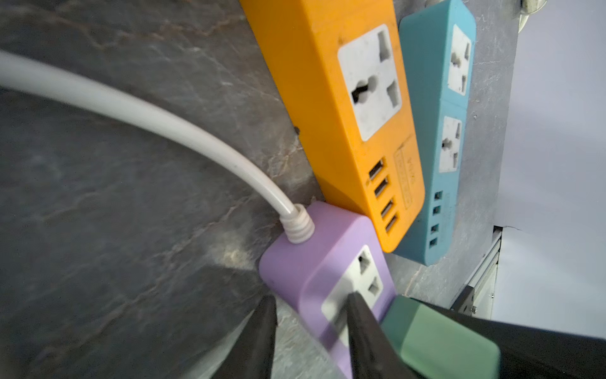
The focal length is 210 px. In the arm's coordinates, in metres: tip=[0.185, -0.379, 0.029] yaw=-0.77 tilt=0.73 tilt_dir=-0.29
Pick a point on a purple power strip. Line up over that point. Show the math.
Purple power strip: pixel (301, 270)
Where the gripper would land: (304, 309)
Gap right in the picture ≈ -0.006 m
Gap up in the picture ≈ 0.021 m
Picture right, in the arm's axes = (cos(yaw), sin(yaw)) = (cos(-0.77), sin(-0.77)) = (0.718, -0.696)
Picture up, in the arm's axes = (-sin(yaw), cos(yaw)) = (0.696, 0.718)
Move = gap right · picture right + gap up · picture up = -0.006 · (0.718, -0.696) + 0.021 · (0.696, 0.718) = (0.010, 0.019) m
Goal = tip + move = (0.185, -0.379) + (0.010, 0.019) = (0.195, -0.360) m
Length of the move = √(0.010² + 0.019²) = 0.021 m
Already lined up (within 0.02 m)? 0.021 ≥ 0.02, so no
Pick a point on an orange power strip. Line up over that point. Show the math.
Orange power strip: pixel (329, 44)
Where the gripper would land: (304, 309)
Gap right in the picture ≈ 0.002 m
Gap up in the picture ≈ 0.098 m
Picture right, in the arm's axes = (cos(yaw), sin(yaw)) = (cos(-0.77), sin(-0.77)) = (0.718, -0.696)
Picture up, in the arm's axes = (-sin(yaw), cos(yaw)) = (0.696, 0.718)
Move = gap right · picture right + gap up · picture up = 0.002 · (0.718, -0.696) + 0.098 · (0.696, 0.718) = (0.070, 0.069) m
Goal = tip + move = (0.185, -0.379) + (0.070, 0.069) = (0.255, -0.310) m
Length of the move = √(0.070² + 0.069²) = 0.098 m
Already lined up (within 0.02 m)? 0.098 ≥ 0.02, so no
